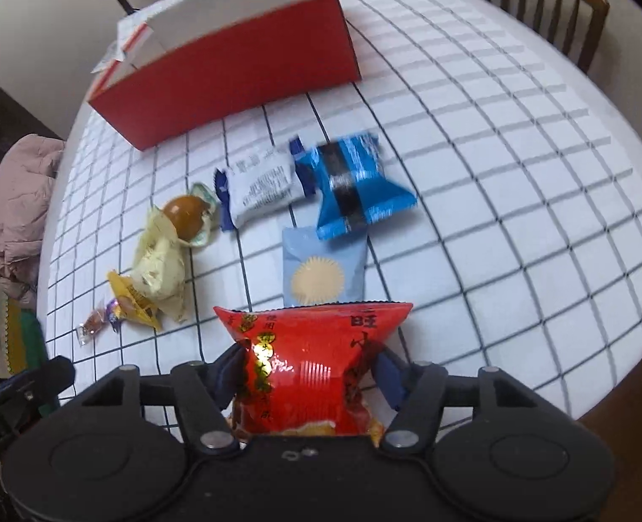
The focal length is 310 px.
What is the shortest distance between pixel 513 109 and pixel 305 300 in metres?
0.258

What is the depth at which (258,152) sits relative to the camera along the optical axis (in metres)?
0.255

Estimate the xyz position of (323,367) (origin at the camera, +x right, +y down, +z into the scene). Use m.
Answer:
(0.001, 0.040, 0.113)

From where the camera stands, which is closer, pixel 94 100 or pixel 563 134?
pixel 563 134

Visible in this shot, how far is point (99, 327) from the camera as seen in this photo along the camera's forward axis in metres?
0.254

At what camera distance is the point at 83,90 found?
0.837 m

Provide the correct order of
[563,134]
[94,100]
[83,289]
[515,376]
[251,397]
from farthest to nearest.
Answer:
[83,289], [94,100], [563,134], [515,376], [251,397]

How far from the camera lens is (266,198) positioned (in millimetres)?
237

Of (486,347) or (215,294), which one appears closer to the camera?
(486,347)

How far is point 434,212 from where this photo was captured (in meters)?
0.215

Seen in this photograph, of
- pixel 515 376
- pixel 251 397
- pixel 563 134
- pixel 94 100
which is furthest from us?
pixel 94 100

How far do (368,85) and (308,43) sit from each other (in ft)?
0.251

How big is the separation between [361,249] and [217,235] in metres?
0.123

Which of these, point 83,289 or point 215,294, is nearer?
point 215,294

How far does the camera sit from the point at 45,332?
287 mm

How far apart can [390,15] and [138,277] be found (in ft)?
1.428

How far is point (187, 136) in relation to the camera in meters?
0.323

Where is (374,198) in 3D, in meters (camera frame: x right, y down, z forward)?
(0.035, -0.041, 0.201)

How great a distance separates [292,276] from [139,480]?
17.6 centimetres

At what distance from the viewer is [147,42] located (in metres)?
0.330

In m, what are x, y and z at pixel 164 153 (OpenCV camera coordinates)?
(-0.183, -0.129, 0.323)

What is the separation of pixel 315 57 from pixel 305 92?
0.050 m

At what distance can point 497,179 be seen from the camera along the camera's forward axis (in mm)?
211
